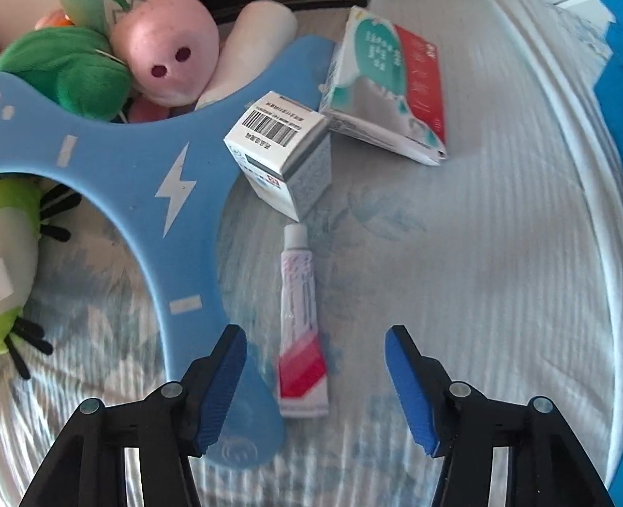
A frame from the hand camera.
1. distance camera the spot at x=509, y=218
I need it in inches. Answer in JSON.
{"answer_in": 5.8}
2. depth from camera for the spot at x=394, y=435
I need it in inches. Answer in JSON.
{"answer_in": 5.1}
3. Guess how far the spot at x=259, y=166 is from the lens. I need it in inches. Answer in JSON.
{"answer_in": 4.4}
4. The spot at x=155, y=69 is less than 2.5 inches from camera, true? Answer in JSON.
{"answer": false}
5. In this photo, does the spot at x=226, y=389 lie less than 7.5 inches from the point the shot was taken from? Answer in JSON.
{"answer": true}
